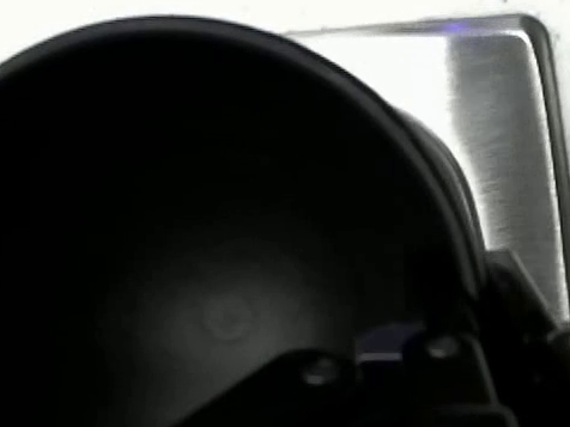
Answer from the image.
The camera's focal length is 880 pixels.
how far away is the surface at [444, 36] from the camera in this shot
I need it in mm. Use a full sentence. The surface at [444, 36] sits 290 mm from the camera.
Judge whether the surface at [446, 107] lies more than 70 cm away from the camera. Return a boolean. false
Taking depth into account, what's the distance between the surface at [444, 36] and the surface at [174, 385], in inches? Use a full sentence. In the real scene, the surface at [444, 36] and the surface at [174, 385] are separated by 6.0 in, point to point.
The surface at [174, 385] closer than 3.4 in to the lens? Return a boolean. false
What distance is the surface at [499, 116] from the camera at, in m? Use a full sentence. The z-distance from the camera to the surface at [499, 116] is 0.289 m.
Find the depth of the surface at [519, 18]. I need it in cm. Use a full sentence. The surface at [519, 18] is at a depth of 28.8 cm.
